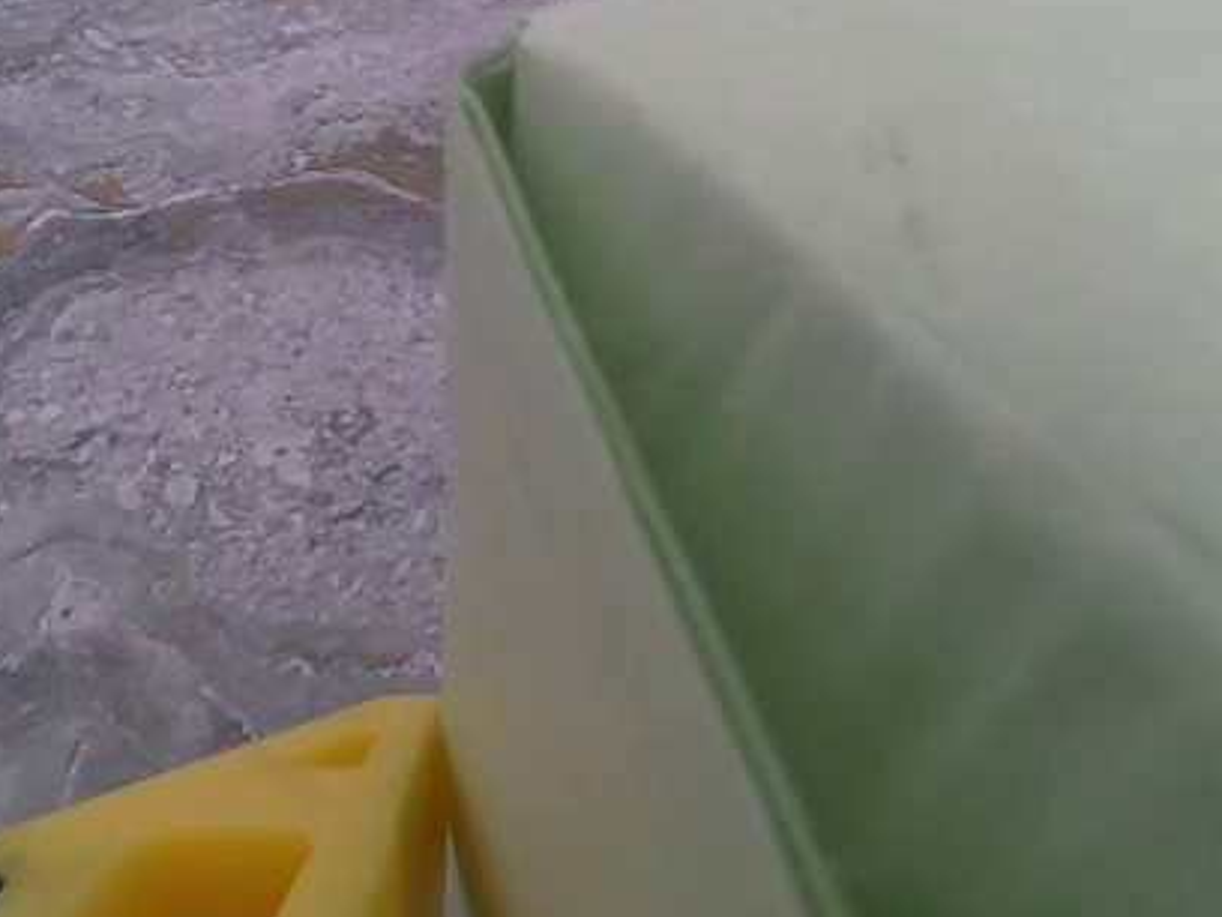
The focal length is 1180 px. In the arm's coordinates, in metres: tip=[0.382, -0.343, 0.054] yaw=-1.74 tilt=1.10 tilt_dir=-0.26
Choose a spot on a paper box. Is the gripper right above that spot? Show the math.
Paper box: at (983, 271)
Going straight down, the gripper lands at: (585, 761)
Gap right in the image: about 0.014 m
Gap up in the image: about 0.013 m
Image right, in the arm's axes = (cos(yaw), sin(yaw)) = (cos(-1.74), sin(-1.74)) = (-0.168, -0.986)
Image up, in the arm's axes = (-sin(yaw), cos(yaw)) = (0.986, -0.168)
Move = gap right * image right + gap up * image up = 0.014 * (-0.168, -0.986) + 0.013 * (0.986, -0.168) = (0.010, -0.016) m
Target = tip + move = (0.382, -0.343) + (0.010, -0.016) = (0.392, -0.359) m
Length of the move = sqrt(0.010^2 + (-0.016)^2) = 0.019 m
Lined up (within 0.02 m)? 0.019 < 0.02, so yes
